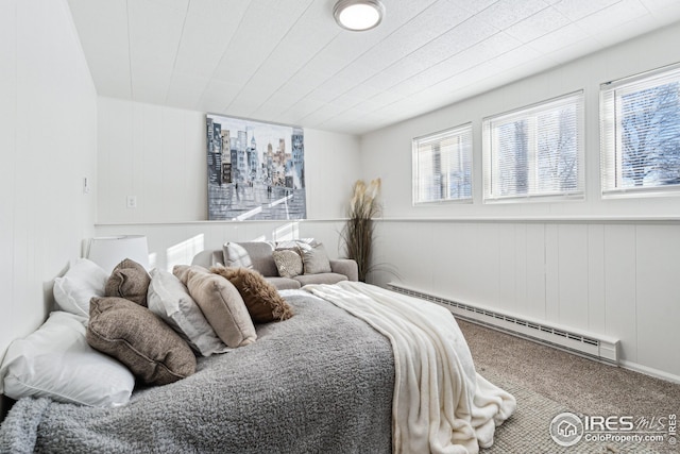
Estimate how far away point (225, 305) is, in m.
1.380
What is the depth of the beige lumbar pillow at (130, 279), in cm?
144.6
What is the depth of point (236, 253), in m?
3.363
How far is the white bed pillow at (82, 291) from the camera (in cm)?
138.0
